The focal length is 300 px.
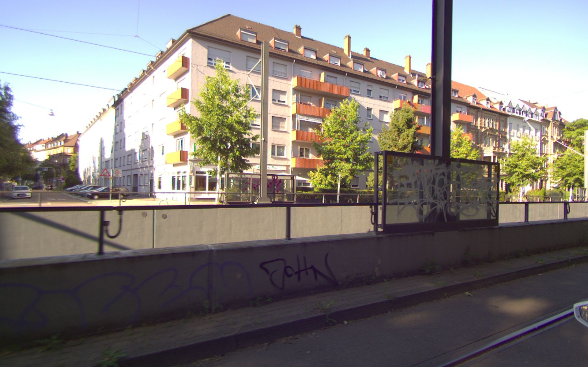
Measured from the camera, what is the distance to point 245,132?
2025 cm

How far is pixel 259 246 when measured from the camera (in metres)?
11.9

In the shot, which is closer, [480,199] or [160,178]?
[480,199]

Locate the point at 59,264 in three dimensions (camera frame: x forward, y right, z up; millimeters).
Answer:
(8784, -6891, -2201)

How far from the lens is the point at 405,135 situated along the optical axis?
33433 mm

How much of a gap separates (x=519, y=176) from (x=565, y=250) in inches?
1575

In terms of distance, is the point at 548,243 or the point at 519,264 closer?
the point at 519,264

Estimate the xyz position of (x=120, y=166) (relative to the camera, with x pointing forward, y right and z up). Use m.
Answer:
(49.75, -28.98, 2.98)

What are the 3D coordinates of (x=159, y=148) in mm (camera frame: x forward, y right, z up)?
(34756, -15770, 4124)

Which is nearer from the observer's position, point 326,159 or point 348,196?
point 326,159

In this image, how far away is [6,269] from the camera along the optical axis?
27.0 ft

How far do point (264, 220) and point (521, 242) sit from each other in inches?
325

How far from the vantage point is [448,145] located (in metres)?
5.14

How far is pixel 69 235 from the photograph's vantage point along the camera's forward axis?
29.2 ft

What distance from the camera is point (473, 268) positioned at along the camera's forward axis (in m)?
5.34

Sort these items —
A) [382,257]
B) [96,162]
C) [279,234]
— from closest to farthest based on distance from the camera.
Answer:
1. [382,257]
2. [279,234]
3. [96,162]

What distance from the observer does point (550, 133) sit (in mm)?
65266

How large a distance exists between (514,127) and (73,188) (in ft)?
305

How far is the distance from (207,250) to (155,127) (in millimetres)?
29952

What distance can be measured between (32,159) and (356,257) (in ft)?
298

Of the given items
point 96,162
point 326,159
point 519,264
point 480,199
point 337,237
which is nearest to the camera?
point 480,199

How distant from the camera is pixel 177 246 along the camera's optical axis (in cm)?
1041

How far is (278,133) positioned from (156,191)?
16.3 metres
